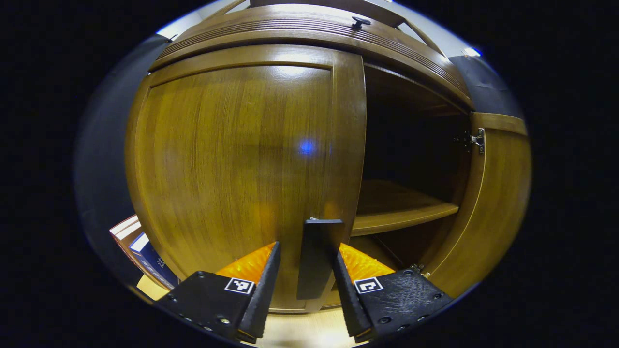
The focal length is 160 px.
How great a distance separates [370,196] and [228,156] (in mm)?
261

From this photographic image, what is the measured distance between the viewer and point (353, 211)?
0.424 feet

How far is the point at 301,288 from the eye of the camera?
127mm

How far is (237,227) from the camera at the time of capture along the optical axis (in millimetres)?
136

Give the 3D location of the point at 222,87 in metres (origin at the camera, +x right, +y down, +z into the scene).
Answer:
(-0.077, -0.089, 0.100)

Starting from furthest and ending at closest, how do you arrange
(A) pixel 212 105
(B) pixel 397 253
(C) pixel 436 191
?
(B) pixel 397 253 → (C) pixel 436 191 → (A) pixel 212 105

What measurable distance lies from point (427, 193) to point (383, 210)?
7.61 inches

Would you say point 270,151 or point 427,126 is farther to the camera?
point 427,126

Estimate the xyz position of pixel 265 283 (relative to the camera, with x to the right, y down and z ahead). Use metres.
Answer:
(-0.026, 0.074, 0.070)

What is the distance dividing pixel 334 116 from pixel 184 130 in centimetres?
13.8

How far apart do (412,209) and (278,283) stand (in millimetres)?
245

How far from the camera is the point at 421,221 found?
180 millimetres

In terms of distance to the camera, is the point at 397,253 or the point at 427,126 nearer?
the point at 427,126

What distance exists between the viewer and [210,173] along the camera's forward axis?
0.12m

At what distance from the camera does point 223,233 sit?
0.14m

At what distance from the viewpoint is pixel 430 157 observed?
0.957 ft

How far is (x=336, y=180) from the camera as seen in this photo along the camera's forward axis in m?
0.13
